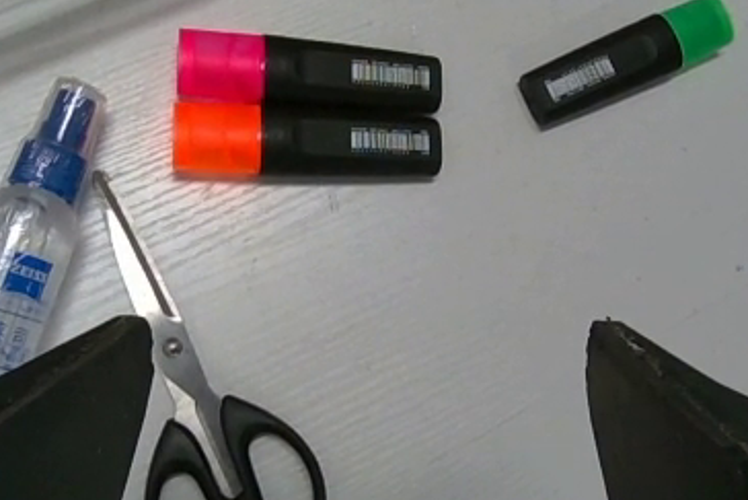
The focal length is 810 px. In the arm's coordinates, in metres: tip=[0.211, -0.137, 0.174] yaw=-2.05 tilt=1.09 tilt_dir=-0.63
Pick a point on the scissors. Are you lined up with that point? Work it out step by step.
Scissors: pixel (210, 433)
Going straight down, the gripper lands at: (260, 368)
Gap right in the picture ≈ -0.017 m
Gap up in the picture ≈ -0.024 m
Picture right, in the arm's axes = (cos(yaw), sin(yaw)) = (cos(-2.05), sin(-2.05)) = (-0.461, -0.887)
Picture up, in the arm's axes = (-sin(yaw), cos(yaw)) = (0.887, -0.461)
Move = gap right × picture right + gap up × picture up = -0.017 × (-0.461, -0.887) + (-0.024) × (0.887, -0.461) = (-0.013, 0.026) m
Target = tip + move = (0.211, -0.137) + (-0.013, 0.026) = (0.198, -0.111) m
Length of the move = √((-0.013)² + 0.026²) = 0.029 m
Lined up (within 0.02 m)? 0.029 ≥ 0.02, so no
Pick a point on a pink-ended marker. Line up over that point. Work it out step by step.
Pink-ended marker: pixel (247, 68)
Going straight down, the gripper lands at: (260, 368)
Gap right in the picture ≈ -0.010 m
Gap up in the picture ≈ 0.111 m
Picture right, in the arm's axes = (cos(yaw), sin(yaw)) = (cos(-2.05), sin(-2.05)) = (-0.461, -0.887)
Picture up, in the arm's axes = (-sin(yaw), cos(yaw)) = (0.887, -0.461)
Move = gap right × picture right + gap up × picture up = -0.010 × (-0.461, -0.887) + 0.111 × (0.887, -0.461) = (0.103, -0.042) m
Target = tip + move = (0.211, -0.137) + (0.103, -0.042) = (0.314, -0.179) m
Length of the move = √(0.103² + (-0.042)²) = 0.111 m
Lined up before moving (within 0.02 m)? 0.111 ≥ 0.02, so no
